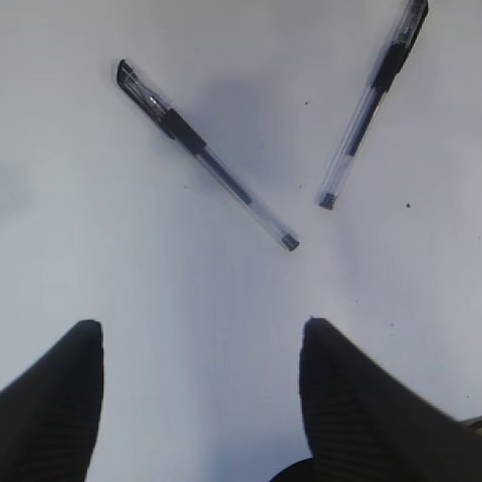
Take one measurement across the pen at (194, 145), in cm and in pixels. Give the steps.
Actual size ≈ 15.1 cm
Opposite edges: (118, 69), (296, 247)
Apparent size = √((296 - 118)² + (247 - 69)²) = 252 px
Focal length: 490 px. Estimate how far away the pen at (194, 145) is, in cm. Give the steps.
Distance from the camera = focal length × actual size / apparent size = 490 × 15.1 / 252 = 29.4 cm
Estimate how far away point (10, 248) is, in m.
0.284
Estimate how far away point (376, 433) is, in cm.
7.6
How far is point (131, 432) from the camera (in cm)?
29.4
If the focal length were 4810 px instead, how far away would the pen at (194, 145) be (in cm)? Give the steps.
Distance from the camera = focal length × actual size / apparent size = 4810 × 15.1 / 252 = 288.2 cm
